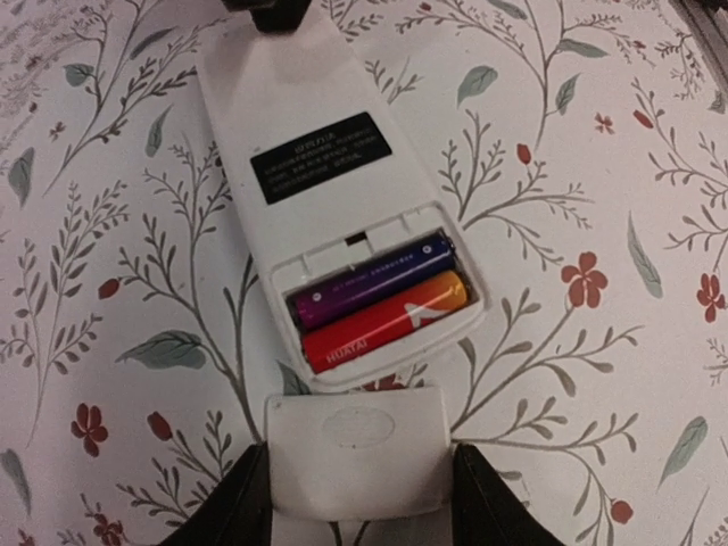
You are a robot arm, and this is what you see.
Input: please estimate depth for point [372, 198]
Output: 10.0cm.
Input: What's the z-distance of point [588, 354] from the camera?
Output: 10.3cm.
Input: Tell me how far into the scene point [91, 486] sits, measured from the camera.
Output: 9.3cm.
